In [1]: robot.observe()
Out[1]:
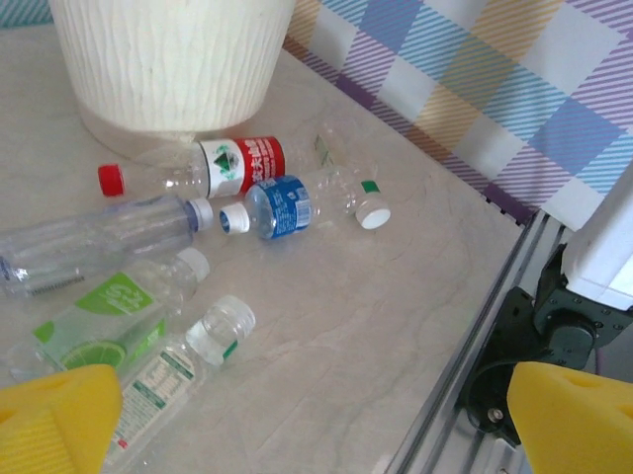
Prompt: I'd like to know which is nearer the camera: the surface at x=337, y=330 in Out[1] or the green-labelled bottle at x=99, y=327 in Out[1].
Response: the green-labelled bottle at x=99, y=327 in Out[1]

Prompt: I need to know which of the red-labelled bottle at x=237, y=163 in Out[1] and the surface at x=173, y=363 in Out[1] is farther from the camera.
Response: the red-labelled bottle at x=237, y=163 in Out[1]

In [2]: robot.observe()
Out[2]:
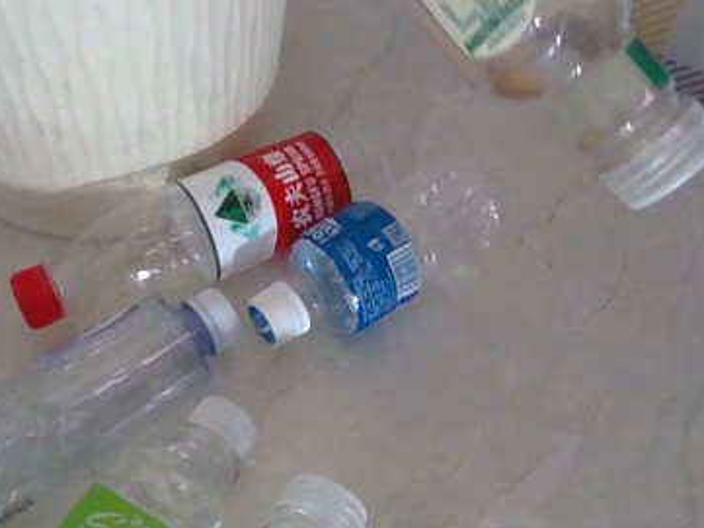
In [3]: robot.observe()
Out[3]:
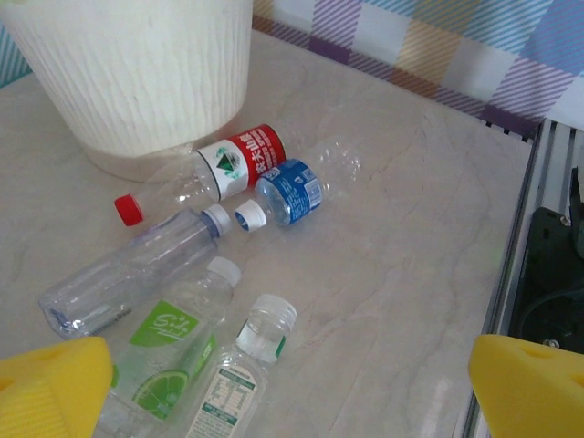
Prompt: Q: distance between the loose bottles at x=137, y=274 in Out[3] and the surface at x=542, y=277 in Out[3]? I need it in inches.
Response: approx. 16.6 inches

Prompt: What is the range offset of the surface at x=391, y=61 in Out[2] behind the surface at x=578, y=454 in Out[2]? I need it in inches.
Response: approx. 7.7 inches

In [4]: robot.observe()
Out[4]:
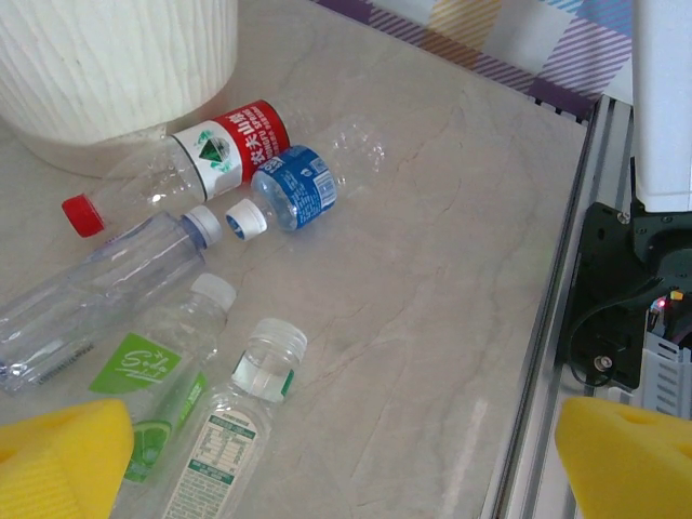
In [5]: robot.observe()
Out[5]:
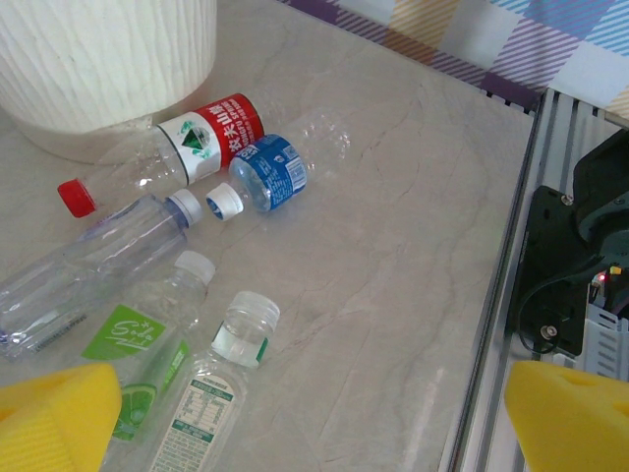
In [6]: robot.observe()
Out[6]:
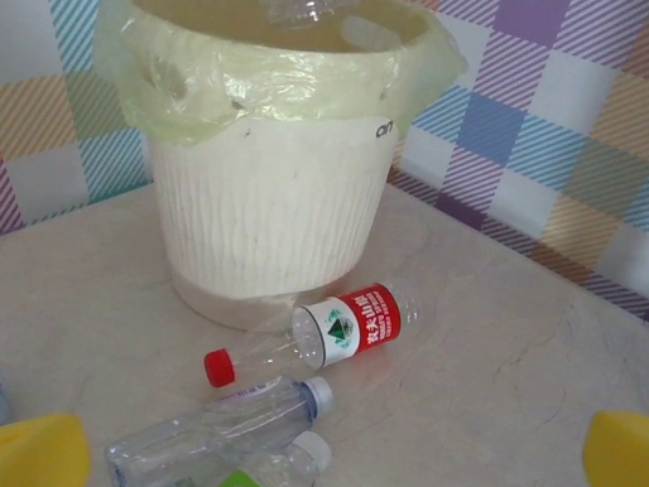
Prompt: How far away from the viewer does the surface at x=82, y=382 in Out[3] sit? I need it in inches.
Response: approx. 3.2 inches

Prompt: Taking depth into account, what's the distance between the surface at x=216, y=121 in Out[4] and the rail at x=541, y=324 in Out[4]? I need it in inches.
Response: approx. 13.5 inches

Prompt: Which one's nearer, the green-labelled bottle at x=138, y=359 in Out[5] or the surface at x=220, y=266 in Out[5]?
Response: the green-labelled bottle at x=138, y=359 in Out[5]

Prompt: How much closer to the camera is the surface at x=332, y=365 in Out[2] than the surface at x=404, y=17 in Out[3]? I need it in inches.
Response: 6.1 inches

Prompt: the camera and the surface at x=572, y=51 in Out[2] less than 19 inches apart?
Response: yes

